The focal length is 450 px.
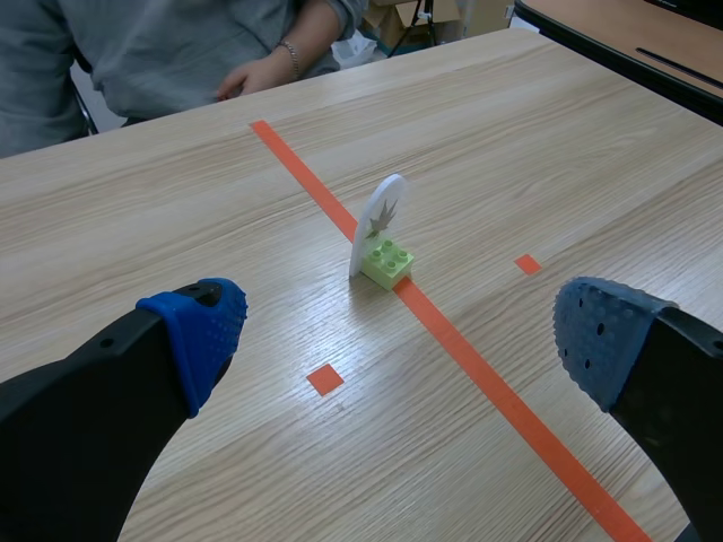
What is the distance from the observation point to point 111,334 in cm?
8.2

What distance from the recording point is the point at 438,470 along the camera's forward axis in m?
0.290

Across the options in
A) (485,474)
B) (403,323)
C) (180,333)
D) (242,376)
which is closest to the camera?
(180,333)

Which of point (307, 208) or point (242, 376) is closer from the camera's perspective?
point (242, 376)

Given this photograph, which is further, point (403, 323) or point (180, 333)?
point (403, 323)

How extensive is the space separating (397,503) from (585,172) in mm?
402

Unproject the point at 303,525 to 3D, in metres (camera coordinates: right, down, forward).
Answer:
(-0.038, 0.149, 0.266)

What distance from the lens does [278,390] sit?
317 millimetres

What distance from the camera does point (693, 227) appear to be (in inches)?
17.47

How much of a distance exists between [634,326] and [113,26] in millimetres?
770

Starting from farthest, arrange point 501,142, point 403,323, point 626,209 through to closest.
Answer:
point 501,142 → point 626,209 → point 403,323

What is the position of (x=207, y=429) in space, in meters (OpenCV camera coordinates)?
(-0.106, 0.101, 0.297)

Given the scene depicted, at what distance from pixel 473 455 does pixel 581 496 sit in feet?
0.235

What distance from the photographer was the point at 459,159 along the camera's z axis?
488 millimetres

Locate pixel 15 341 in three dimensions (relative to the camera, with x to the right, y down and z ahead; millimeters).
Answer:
(-261, 47, 327)

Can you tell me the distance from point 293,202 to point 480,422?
10.32 inches

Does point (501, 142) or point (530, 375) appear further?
point (501, 142)

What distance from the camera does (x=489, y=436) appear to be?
305 millimetres

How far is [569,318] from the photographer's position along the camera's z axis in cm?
10.9

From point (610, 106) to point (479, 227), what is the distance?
1.022 feet

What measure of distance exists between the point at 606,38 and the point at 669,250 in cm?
46.8

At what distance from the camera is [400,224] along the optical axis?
1.389 feet

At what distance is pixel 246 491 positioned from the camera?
0.276m
